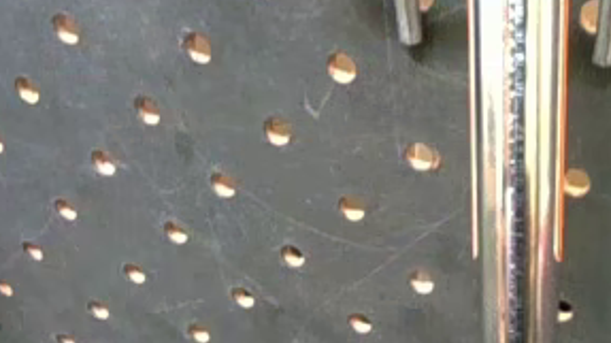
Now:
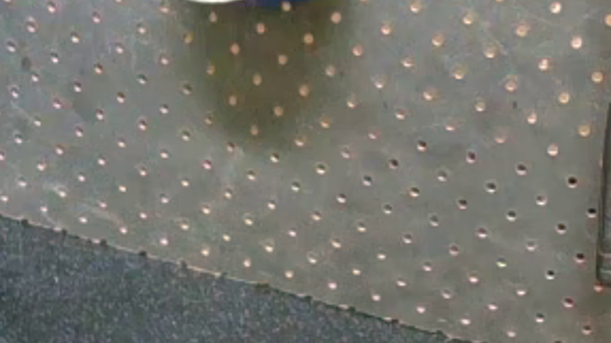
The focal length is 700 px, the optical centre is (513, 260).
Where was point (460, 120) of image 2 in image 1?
out of view
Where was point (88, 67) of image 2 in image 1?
out of view
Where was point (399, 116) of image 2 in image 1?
out of view
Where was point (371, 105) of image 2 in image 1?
out of view
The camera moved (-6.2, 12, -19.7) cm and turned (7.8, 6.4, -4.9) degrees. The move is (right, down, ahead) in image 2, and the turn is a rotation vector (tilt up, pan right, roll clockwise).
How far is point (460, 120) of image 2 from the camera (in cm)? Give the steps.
Same point in image 1: out of view, so can't triangulate
Depth by eye ≈ 34.8 cm
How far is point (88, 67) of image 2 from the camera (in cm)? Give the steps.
Same point in image 1: out of view, so can't triangulate
Depth by eye ≈ 37.5 cm
